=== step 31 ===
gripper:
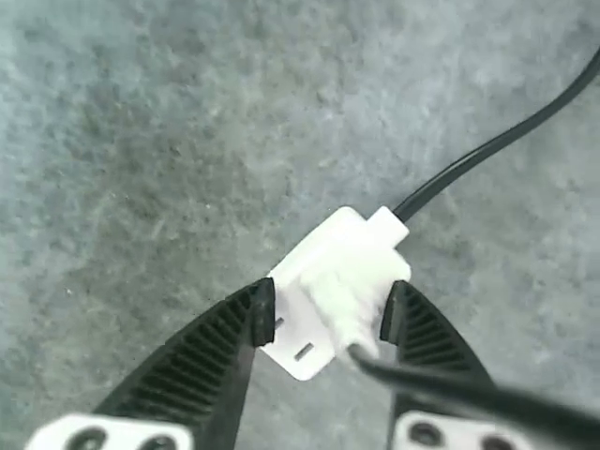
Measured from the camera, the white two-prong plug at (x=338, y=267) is 5 inches away.
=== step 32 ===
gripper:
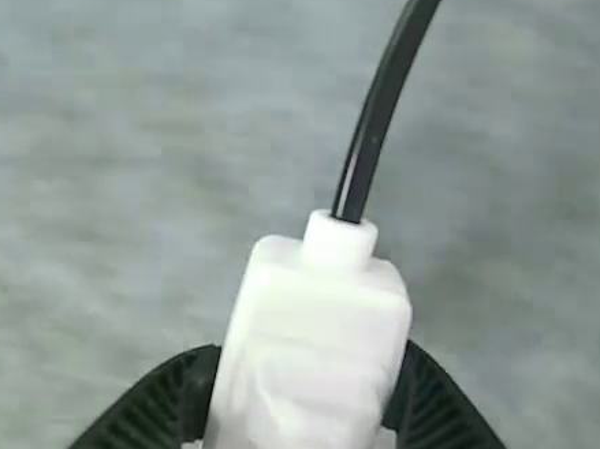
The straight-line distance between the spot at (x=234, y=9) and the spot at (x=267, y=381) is 3 inches.
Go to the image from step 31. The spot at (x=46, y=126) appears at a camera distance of 5 inches.
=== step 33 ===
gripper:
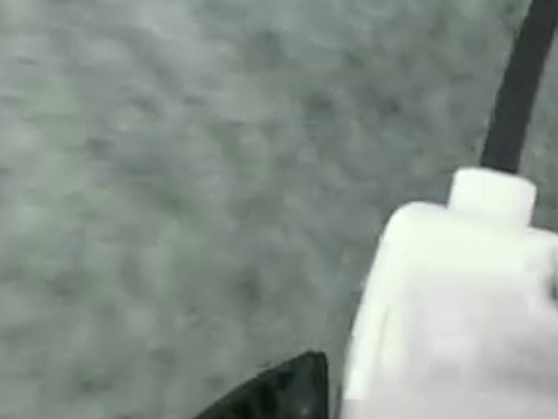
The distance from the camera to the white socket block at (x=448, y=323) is 5 inches.
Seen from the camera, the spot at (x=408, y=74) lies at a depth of 6 inches.
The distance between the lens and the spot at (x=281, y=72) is 6 inches.
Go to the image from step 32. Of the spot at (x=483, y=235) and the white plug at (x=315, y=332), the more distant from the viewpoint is the spot at (x=483, y=235).
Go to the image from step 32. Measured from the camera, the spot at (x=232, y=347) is 5 inches away.
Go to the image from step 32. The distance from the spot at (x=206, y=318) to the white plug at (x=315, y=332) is 2 inches.
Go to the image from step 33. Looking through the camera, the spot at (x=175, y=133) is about 6 inches away.
